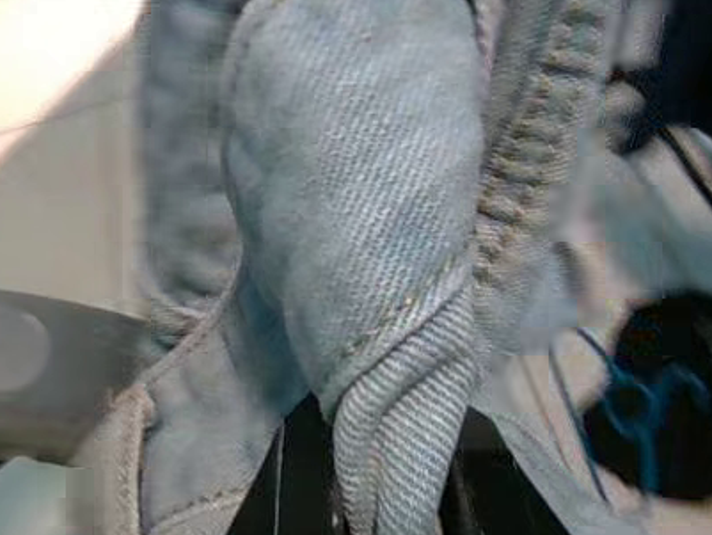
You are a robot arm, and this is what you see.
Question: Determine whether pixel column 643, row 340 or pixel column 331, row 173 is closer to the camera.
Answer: pixel column 331, row 173

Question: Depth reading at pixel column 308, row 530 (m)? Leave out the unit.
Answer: 0.067

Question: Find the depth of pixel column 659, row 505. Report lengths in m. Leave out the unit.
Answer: 0.838

